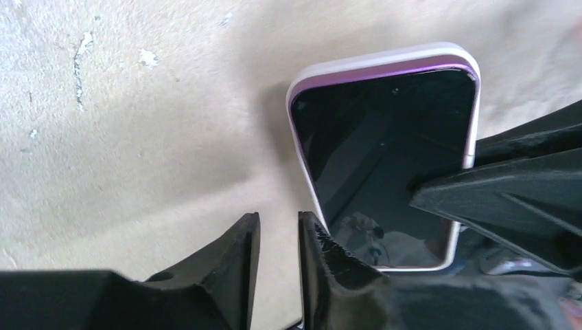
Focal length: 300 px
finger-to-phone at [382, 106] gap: 7.2cm
